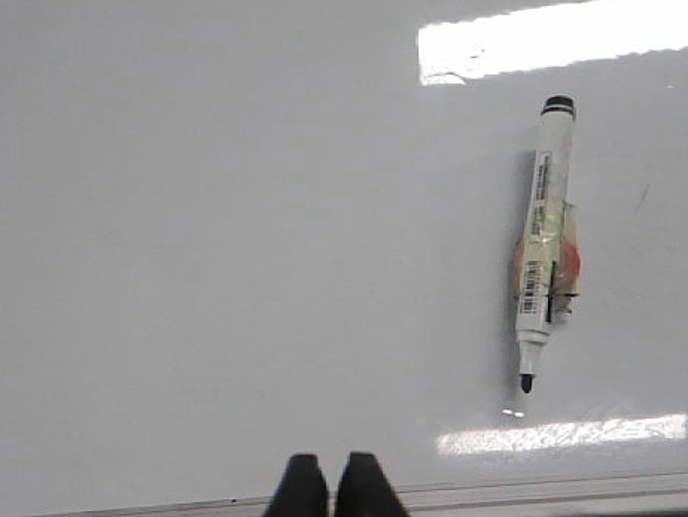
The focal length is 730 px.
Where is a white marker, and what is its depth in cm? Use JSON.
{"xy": [541, 254], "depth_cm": 32.7}
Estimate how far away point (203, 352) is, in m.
0.35
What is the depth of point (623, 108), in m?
0.37
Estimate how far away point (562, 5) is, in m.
0.39
